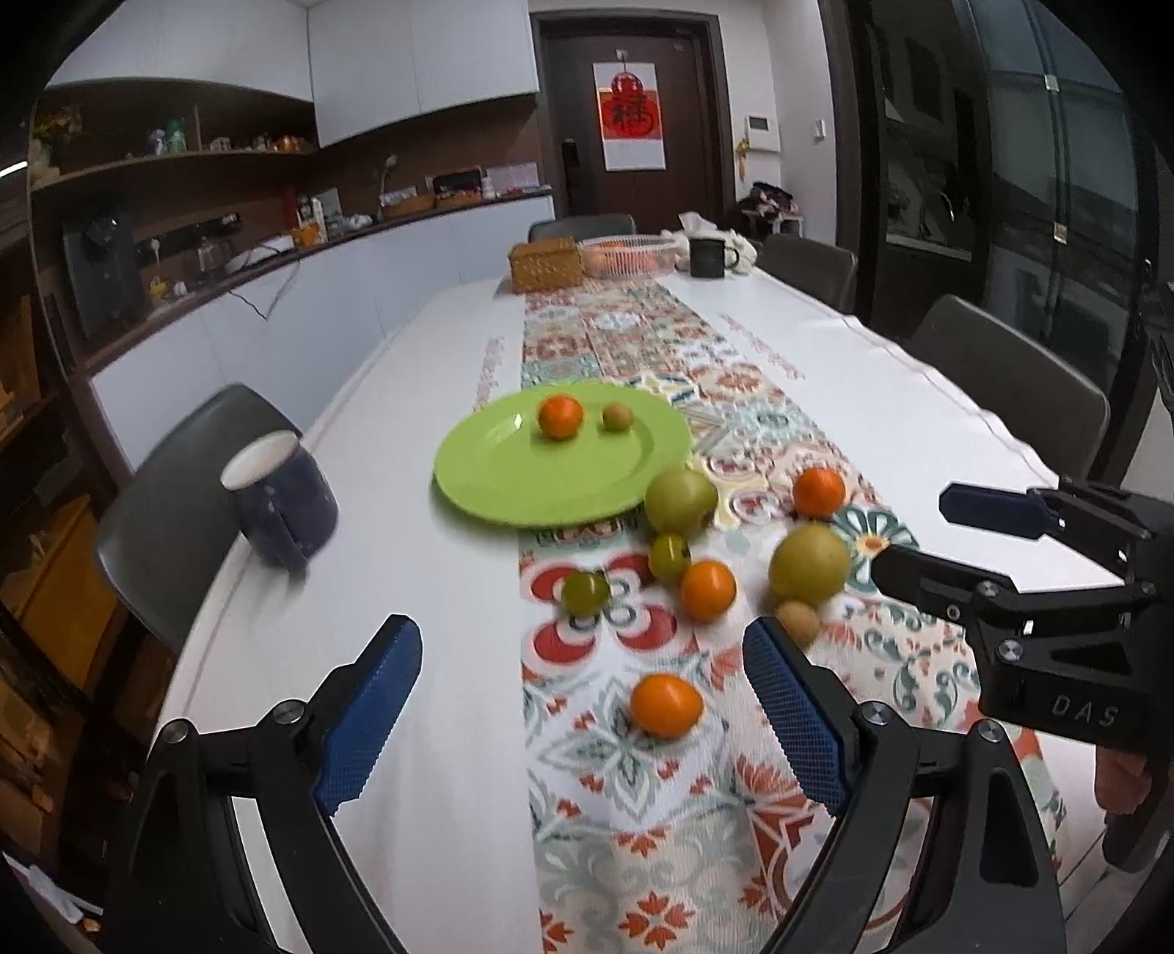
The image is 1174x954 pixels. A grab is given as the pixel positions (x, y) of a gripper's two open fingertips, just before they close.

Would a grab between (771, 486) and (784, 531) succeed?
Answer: No

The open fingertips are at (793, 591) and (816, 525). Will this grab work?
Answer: No

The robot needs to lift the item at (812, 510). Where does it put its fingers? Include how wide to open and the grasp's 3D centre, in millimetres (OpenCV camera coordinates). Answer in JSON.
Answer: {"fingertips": [[763, 503], [861, 506]], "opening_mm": 80, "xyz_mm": [170, 4, 298]}

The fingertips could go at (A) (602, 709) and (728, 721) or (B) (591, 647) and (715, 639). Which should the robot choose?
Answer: A

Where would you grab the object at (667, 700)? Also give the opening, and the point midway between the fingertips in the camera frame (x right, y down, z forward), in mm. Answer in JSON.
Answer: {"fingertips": [[610, 709], [721, 719]], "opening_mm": 55, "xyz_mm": [40, 105, 199]}

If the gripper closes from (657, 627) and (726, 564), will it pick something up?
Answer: Yes

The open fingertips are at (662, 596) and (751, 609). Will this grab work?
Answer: Yes

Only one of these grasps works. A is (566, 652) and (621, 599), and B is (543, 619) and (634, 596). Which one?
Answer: B

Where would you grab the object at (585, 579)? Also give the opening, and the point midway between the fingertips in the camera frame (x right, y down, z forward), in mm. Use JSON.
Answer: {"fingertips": [[533, 625], [643, 589]], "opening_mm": 68, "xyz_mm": [4, 63, 258]}

